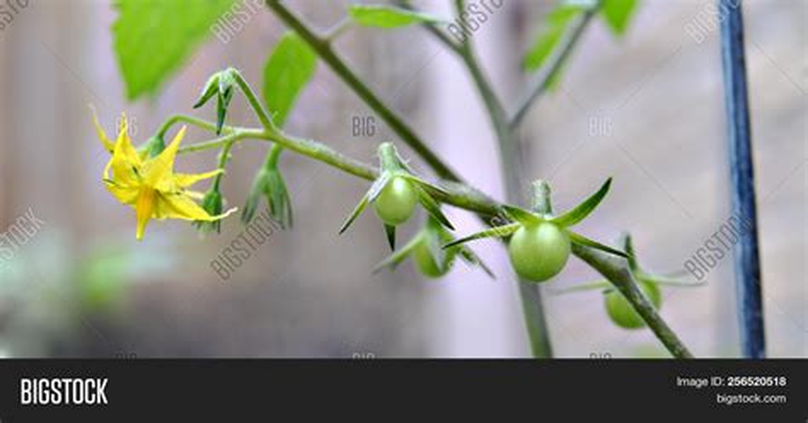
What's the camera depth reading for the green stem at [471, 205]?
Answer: 10.4 inches
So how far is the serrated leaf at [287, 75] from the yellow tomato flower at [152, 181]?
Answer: 3.2 inches
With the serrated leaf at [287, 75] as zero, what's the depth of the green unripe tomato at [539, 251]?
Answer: -3.9 inches
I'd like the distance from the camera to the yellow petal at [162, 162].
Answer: 11.2 inches
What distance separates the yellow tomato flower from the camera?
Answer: 11.1 inches
